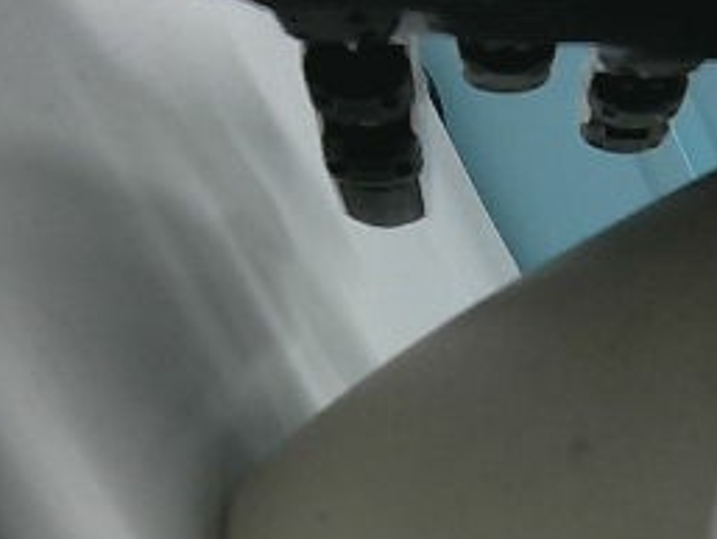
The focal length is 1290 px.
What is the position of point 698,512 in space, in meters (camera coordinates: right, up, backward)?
(0.040, -0.029, -0.147)

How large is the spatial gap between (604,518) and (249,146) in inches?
5.81

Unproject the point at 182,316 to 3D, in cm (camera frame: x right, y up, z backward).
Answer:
(-2.7, -0.7, -20.3)

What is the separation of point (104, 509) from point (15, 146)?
0.172 feet

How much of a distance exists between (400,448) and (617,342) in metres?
0.031

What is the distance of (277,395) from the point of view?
225 millimetres

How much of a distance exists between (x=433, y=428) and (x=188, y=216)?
79mm

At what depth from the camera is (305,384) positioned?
242 mm

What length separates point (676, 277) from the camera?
0.158 m

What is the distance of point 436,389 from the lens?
0.165 metres

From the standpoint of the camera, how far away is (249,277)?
239 mm

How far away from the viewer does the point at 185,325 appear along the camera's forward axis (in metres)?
0.202

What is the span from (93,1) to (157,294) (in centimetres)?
6.1

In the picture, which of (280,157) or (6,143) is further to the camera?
(280,157)

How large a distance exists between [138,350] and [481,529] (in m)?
0.057

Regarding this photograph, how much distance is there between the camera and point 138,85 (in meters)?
0.233

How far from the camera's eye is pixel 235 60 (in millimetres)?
298

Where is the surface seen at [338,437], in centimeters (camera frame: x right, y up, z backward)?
(-0.3, -2.2, -17.0)

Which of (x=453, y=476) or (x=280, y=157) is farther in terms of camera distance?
(x=280, y=157)

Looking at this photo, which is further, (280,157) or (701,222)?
(280,157)

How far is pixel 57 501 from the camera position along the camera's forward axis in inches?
5.78
